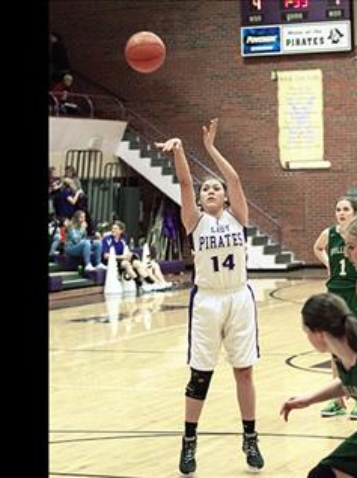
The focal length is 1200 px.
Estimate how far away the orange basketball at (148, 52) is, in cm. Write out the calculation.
Edges: (124, 52), (166, 52)
True size ≈ 30.7 cm
Size in the image = 166 - 124 = 42 px
Depth = focal length × true size / size in the image = 1200 × 30.7 / 42 = 877.1 cm
